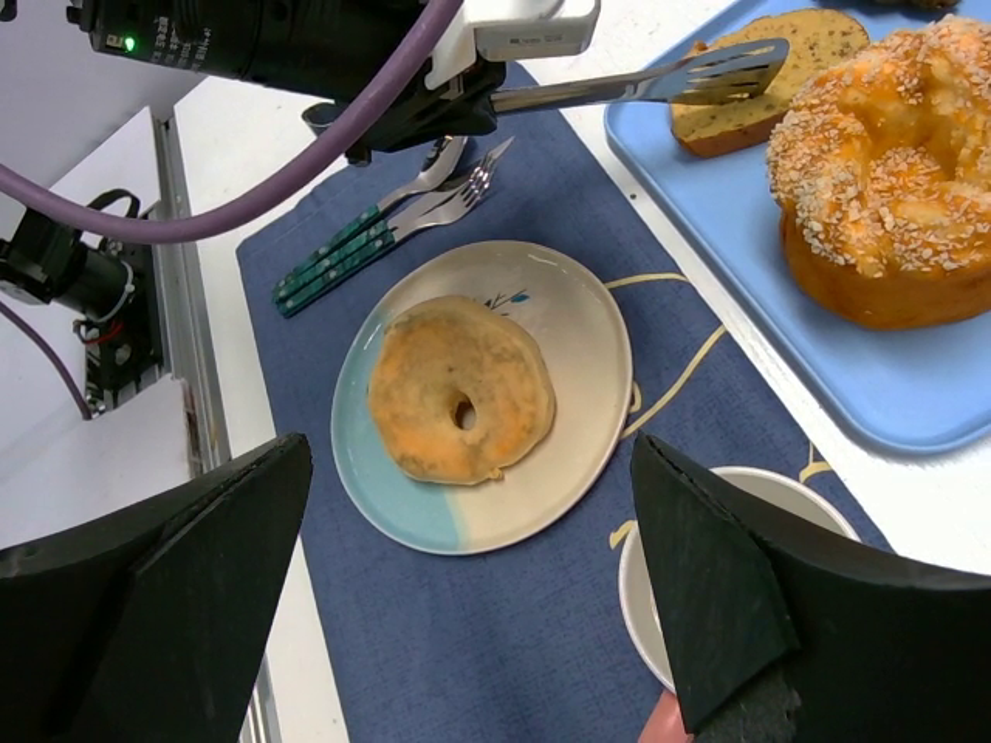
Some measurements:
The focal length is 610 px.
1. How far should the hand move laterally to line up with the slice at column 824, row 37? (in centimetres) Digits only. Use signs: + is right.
19.4
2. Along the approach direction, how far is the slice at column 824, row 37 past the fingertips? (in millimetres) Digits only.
292
